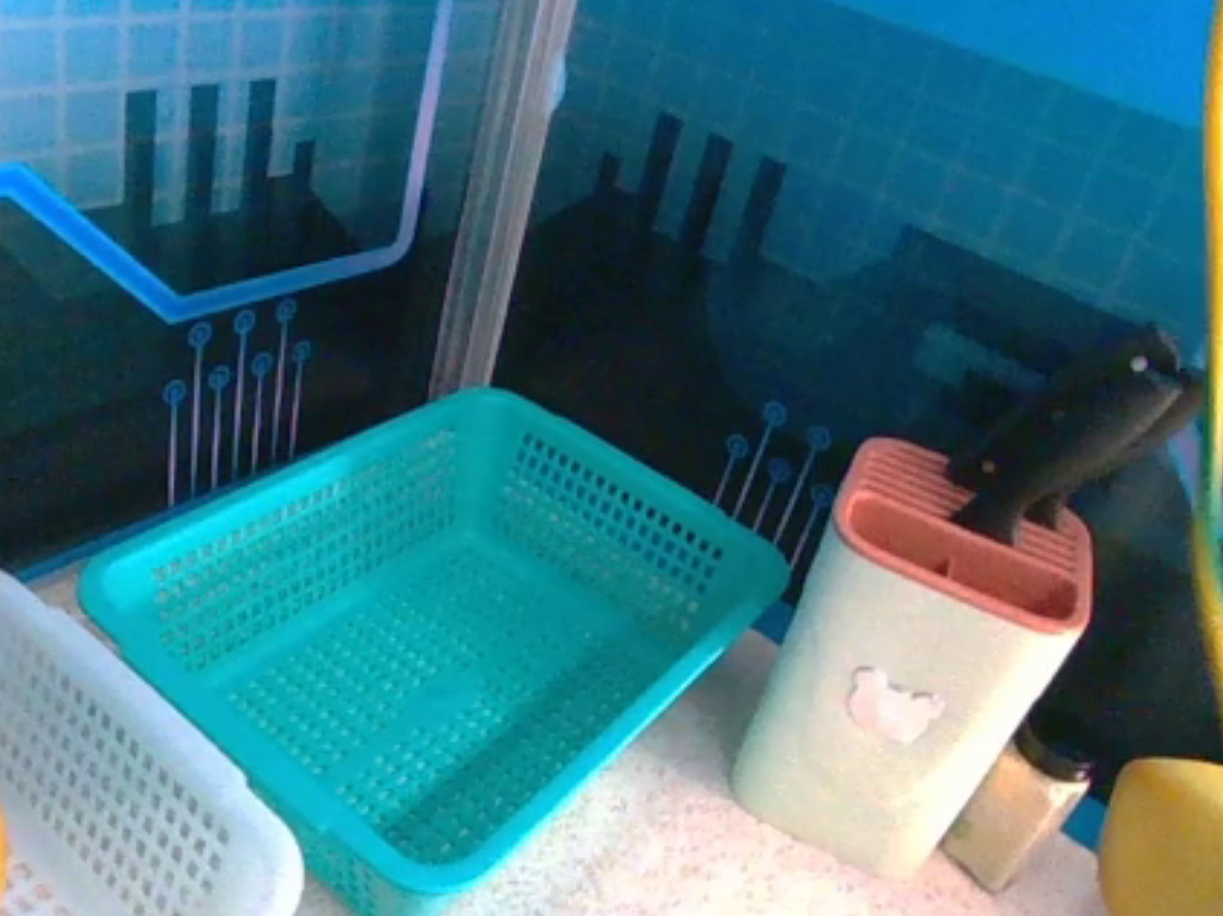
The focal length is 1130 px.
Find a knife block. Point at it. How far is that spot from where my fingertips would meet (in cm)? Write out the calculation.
Where the fingertips would meet: at (545, 818), depth ≈ 9.3 cm
Knife block: at (931, 630), depth ≈ 55.4 cm
Ahead = object depth - fingertip depth = 55.4 - 9.3 = 46.1 cm
Right of the fingertips ≈ 19.7 cm
Down from the fingertips ≈ 7.7 cm
Distance = sqrt(ahead^2 + right^2 + down^2) = sqrt(46.1^2 + 19.7^2 + 7.7^2) = 50.7 cm
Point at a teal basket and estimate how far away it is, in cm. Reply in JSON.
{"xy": [424, 624], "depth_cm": 73.5}
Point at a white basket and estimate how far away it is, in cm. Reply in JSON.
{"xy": [155, 871], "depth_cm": 50.0}
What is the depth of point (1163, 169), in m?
0.617
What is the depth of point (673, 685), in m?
0.587
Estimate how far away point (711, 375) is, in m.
0.842
